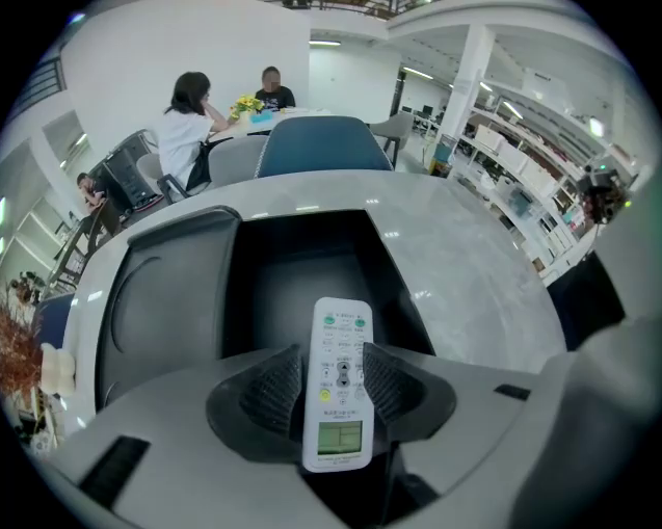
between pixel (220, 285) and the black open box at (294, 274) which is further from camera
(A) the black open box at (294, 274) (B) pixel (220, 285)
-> A
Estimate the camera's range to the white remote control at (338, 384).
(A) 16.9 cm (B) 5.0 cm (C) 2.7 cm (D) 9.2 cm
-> D
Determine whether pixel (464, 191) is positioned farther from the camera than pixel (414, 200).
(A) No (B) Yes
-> B
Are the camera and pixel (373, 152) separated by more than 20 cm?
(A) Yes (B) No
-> A
